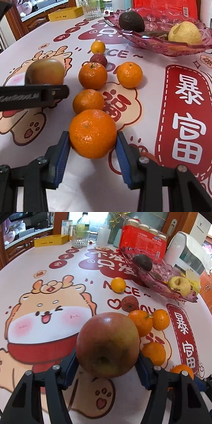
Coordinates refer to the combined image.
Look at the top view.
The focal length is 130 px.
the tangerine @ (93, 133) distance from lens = 100 mm
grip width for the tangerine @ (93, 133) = 39 mm
